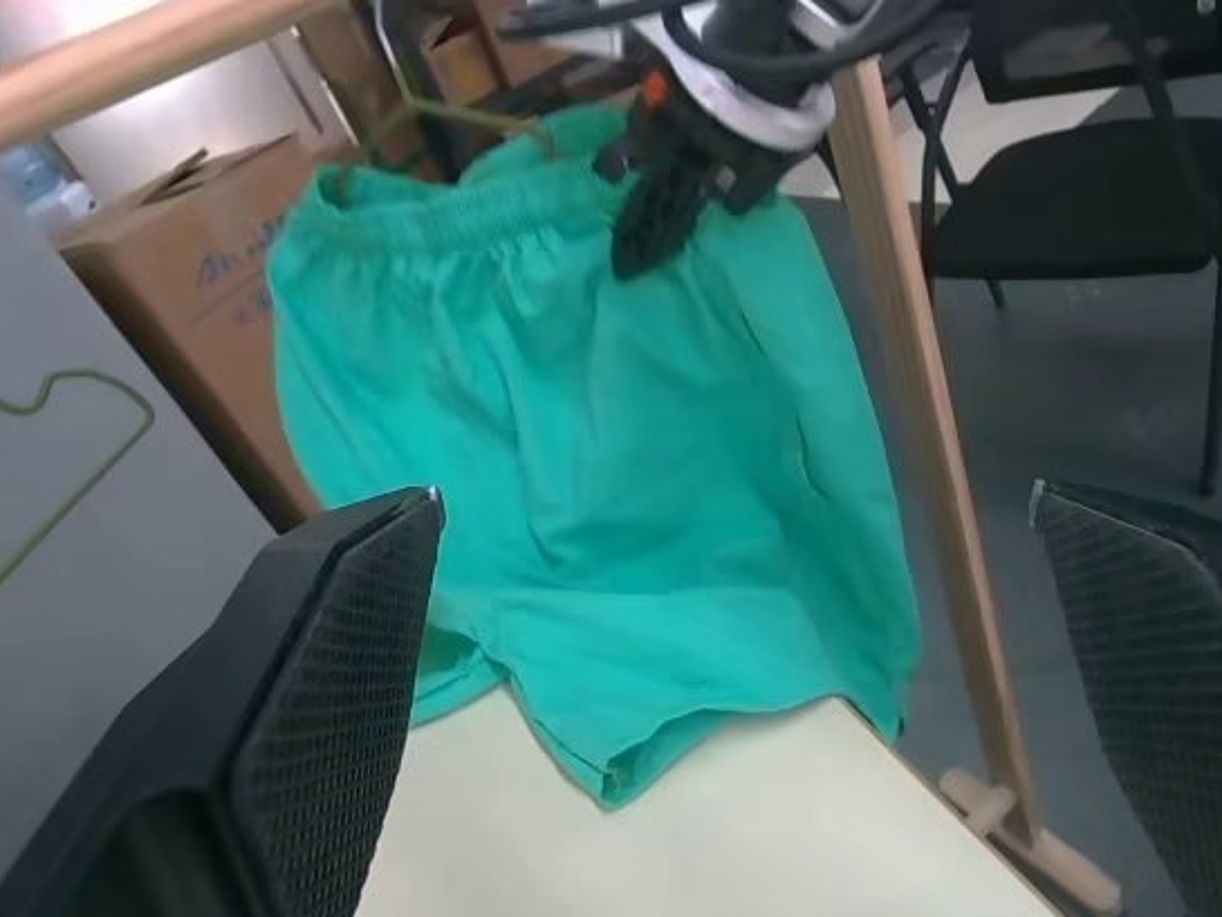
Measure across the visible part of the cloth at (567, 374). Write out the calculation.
True size ≈ 27.1 cm
Endpoints: (509, 145), (668, 766)
Apparent size = sqrt((668 - 509)^2 + (766 - 145)^2) = 641 px
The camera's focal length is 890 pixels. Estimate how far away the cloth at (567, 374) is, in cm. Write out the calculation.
Distance from the camera = focal length * true size / apparent size = 890 * 27.1 / 641 = 37.6 cm
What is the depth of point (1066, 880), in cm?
97.3
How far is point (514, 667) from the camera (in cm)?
38.9
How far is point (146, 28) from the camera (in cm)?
36.2
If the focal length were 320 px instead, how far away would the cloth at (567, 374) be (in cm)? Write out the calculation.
Distance from the camera = focal length * true size / apparent size = 320 * 27.1 / 641 = 13.5 cm
